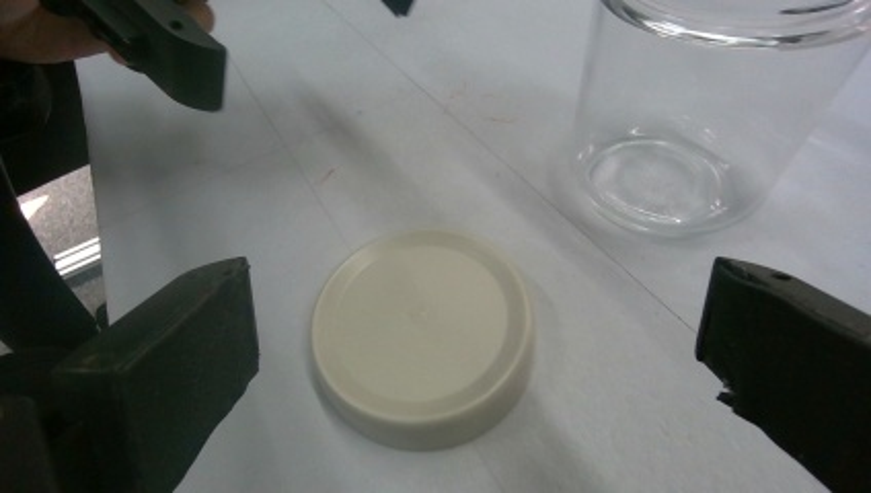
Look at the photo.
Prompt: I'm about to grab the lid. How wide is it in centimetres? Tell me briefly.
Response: Looks like 7.6 cm.

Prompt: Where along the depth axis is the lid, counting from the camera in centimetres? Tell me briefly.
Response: Roughly 15.7 cm.

